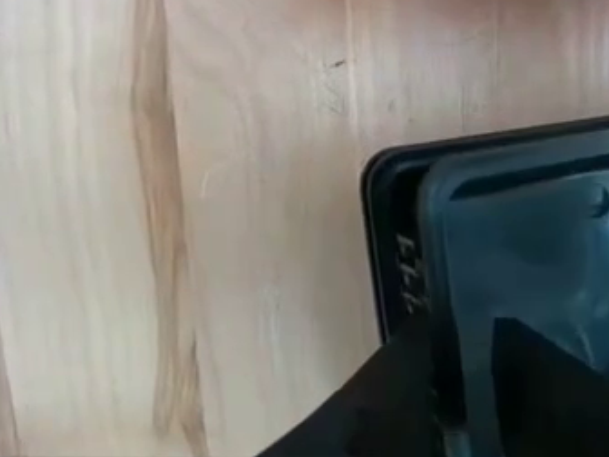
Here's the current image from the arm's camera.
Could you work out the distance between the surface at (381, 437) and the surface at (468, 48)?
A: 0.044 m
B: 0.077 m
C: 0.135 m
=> C
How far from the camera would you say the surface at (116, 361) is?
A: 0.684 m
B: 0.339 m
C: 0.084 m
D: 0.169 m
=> D
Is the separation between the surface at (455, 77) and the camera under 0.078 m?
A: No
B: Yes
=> A
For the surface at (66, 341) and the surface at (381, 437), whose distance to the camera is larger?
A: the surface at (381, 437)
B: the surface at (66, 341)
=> B
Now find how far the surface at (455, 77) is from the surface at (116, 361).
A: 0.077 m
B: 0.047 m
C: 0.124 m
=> C
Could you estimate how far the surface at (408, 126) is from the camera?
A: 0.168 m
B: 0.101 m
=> A
